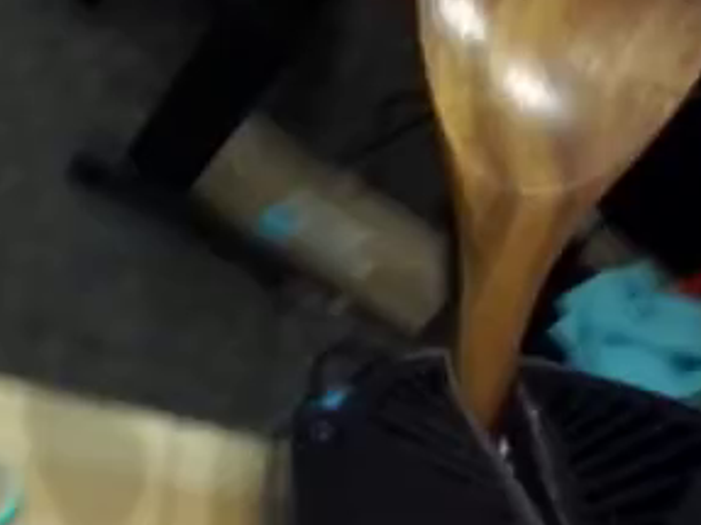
Operator: Which is nearer to the camera, would you say: pixel <111, 184> or pixel <409, 323>?
Robot: Pixel <111, 184>
Operator: Find the real distance, not the image one, between pixel <409, 323> and pixel <57, 50>. Answer in m. Roughly is fine.
Robot: 1.0 meters
Operator: Compare pixel <57, 50> with pixel <145, 428>: which one is closer to the camera?
Robot: Pixel <145, 428>
Operator: Estimate how far from the lens pixel <406, 208> is. Answer in m. Roughly is fine.
Robot: 2.4 meters
Operator: depth check: pixel <233, 150> beyond pixel <653, 291>?
Robot: No
Operator: distance from pixel <145, 428> to pixel <406, 208> in m? Roughly is fine.
Robot: 2.0 meters
